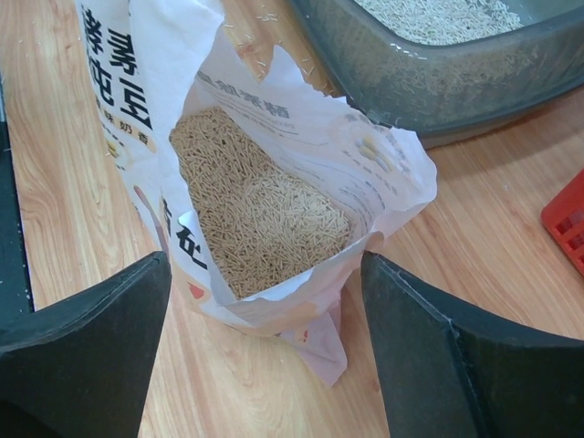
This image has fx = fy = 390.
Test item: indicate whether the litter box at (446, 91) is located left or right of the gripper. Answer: right
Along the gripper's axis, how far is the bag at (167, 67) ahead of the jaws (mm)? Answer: about 34 millimetres
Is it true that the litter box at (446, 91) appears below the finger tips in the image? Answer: no
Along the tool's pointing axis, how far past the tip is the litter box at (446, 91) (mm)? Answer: about 175 millimetres
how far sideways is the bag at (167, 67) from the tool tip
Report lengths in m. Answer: 0.025 metres left
